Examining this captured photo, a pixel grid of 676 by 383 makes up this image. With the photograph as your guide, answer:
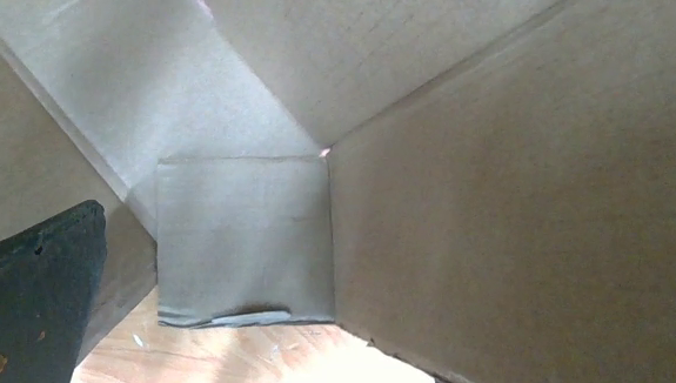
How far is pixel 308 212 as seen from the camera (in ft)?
0.555

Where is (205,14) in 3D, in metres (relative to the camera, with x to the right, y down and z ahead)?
(-0.046, -0.062, 0.168)

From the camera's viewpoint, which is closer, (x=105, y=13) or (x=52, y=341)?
(x=52, y=341)

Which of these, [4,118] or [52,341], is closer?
[52,341]

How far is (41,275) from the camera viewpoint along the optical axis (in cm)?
10.4

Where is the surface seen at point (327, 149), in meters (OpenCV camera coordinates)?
(-0.004, -0.014, 0.174)

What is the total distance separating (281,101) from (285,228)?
0.142ft

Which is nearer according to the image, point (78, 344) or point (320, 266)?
point (78, 344)

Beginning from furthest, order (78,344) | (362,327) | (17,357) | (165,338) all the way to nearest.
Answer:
(165,338) → (362,327) → (78,344) → (17,357)

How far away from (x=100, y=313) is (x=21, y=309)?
2.14 inches

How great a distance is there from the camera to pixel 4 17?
149 millimetres

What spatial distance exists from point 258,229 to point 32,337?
77 mm

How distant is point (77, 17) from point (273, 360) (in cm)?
13.4

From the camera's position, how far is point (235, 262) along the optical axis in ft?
0.535

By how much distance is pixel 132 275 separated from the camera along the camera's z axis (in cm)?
15.4

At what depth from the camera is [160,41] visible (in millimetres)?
163

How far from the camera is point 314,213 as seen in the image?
6.67 inches

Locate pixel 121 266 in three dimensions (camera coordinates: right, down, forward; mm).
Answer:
(-68, 23, 152)

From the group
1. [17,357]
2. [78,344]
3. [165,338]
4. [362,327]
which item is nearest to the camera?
[17,357]

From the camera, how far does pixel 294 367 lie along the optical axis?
17.7 centimetres

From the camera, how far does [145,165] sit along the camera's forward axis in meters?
0.159

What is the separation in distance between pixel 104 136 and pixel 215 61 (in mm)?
45

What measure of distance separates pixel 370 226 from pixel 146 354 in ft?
0.289
